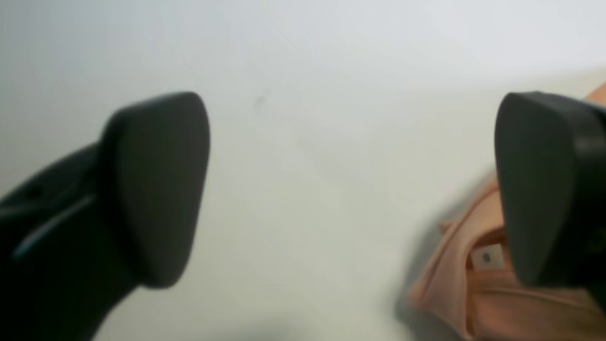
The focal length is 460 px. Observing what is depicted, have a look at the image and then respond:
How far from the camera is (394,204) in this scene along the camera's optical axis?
22.2cm

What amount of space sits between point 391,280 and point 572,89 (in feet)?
0.50

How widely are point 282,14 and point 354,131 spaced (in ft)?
0.37

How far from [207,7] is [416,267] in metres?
0.23

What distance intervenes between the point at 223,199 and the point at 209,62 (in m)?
0.10

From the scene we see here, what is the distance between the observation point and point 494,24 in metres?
0.27

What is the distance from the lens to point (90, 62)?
1.030ft

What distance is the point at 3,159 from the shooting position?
28.1cm

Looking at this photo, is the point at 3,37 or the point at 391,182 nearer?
the point at 391,182

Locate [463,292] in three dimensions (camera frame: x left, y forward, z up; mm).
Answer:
(-65, 178, -49)

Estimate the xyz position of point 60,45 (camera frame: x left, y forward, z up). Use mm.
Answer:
(161, 327, 85)

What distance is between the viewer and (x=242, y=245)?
0.745 ft

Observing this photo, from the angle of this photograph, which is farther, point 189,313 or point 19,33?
point 19,33

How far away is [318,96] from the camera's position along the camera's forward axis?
268mm

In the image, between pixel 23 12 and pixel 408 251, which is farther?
pixel 23 12

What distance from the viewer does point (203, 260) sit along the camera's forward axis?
227 mm

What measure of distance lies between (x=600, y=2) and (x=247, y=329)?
0.28 m

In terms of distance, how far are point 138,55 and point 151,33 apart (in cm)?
2.0

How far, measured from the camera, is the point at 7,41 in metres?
0.34

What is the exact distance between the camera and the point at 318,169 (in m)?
0.24

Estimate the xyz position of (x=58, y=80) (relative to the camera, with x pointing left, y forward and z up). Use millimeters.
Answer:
(153, 309, 57)
